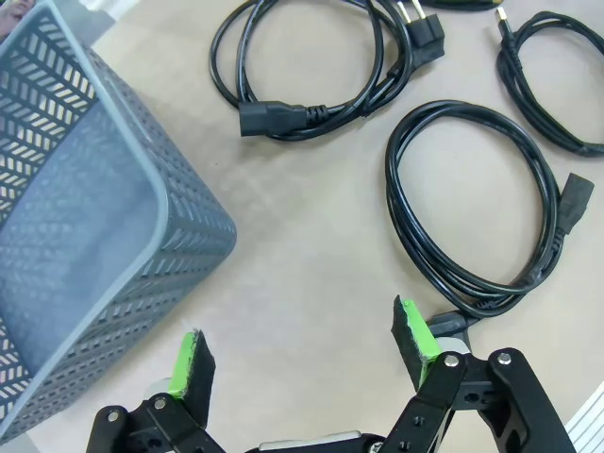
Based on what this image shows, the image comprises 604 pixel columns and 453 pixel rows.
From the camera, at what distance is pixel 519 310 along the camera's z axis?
224 mm

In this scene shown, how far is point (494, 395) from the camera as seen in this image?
0.282 feet

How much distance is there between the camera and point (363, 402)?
0.757ft

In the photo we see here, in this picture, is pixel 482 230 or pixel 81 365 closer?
pixel 81 365

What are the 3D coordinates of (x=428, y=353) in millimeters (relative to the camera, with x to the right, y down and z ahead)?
(41, 40, 103)

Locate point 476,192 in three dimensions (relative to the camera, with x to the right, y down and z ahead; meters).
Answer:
(0.130, -0.029, 0.234)

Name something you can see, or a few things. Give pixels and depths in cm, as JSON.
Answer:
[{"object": "grey basket", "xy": [86, 237], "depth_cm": 25.7}]

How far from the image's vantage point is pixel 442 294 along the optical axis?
0.759 feet

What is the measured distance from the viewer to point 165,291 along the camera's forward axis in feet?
0.623

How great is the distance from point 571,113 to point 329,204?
0.243 meters

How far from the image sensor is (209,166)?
254 millimetres

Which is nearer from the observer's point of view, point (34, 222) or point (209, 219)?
point (209, 219)

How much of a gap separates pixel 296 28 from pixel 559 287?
1.009 feet

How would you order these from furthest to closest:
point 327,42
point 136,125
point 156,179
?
point 327,42 → point 136,125 → point 156,179

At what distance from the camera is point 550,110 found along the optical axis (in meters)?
0.232

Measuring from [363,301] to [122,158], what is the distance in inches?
8.96

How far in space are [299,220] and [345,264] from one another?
0.149ft

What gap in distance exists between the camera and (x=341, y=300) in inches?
9.36
